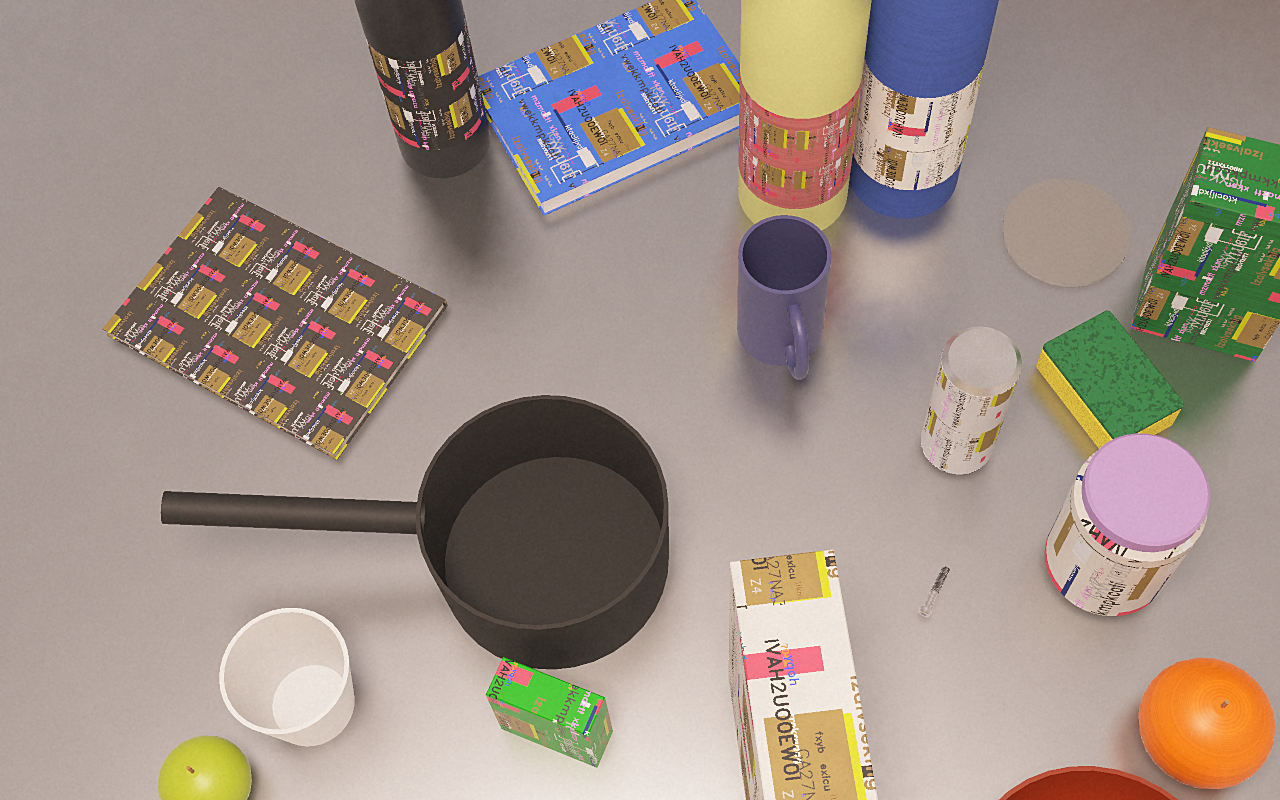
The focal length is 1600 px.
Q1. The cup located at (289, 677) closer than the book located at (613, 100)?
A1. Yes

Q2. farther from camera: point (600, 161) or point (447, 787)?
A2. Point (600, 161) is the farther one.

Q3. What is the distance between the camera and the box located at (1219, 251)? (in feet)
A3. Around 3.6 feet.

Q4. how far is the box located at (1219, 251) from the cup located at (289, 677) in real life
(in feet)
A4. It's about 2.3 feet.

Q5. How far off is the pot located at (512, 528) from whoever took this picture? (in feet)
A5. 3.8 feet from the camera.

